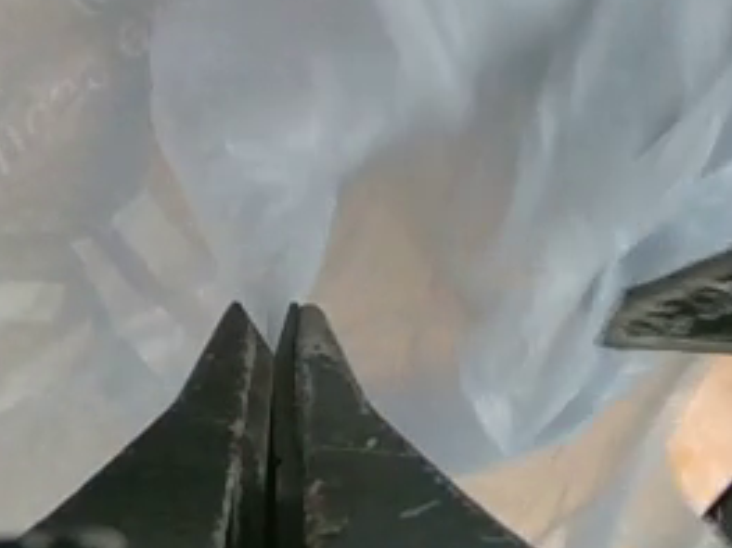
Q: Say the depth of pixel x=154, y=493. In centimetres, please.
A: around 8.9 centimetres
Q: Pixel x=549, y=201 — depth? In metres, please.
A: around 0.216 metres
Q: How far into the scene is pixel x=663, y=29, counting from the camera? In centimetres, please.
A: around 19.6 centimetres
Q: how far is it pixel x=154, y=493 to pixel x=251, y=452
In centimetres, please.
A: around 1.3 centimetres
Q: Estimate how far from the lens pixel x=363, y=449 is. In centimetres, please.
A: around 10.0 centimetres
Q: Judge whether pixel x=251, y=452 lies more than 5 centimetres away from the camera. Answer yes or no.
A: yes
